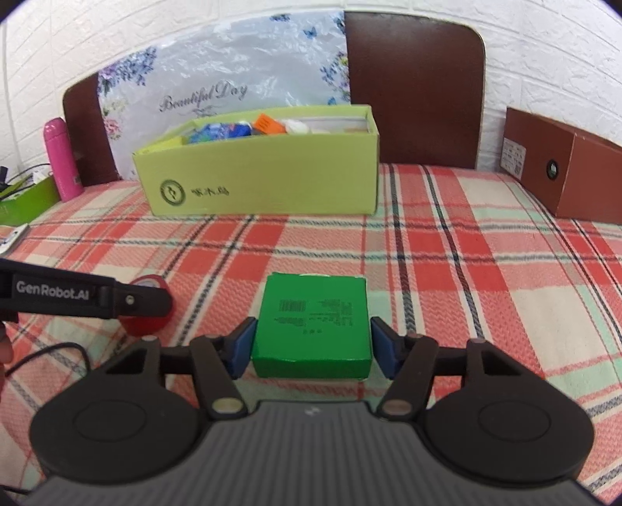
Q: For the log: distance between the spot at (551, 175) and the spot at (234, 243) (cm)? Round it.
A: 38 cm
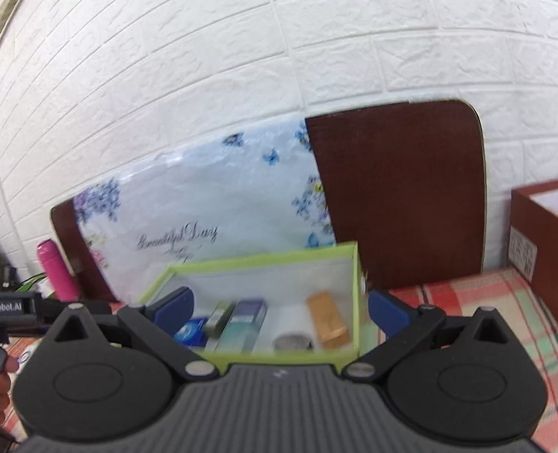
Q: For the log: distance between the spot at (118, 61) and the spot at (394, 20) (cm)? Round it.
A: 41 cm
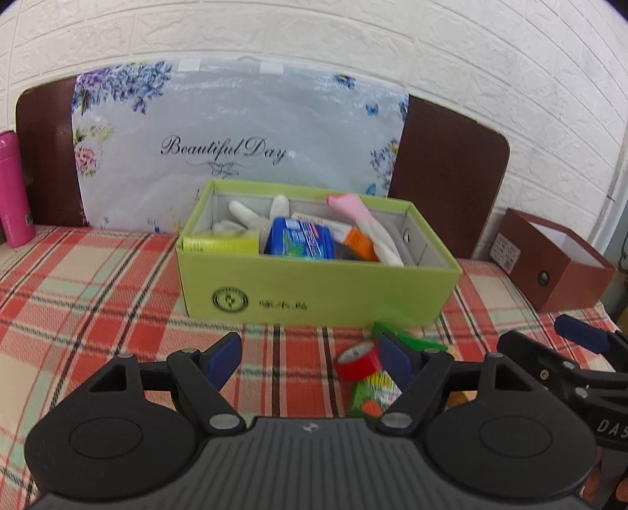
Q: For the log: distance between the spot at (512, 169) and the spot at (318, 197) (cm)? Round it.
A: 38 cm
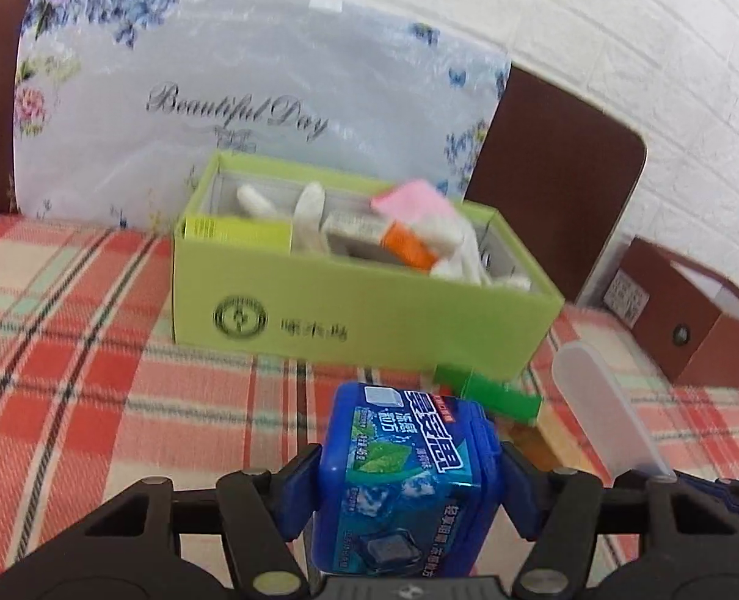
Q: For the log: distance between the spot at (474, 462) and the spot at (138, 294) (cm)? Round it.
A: 30 cm
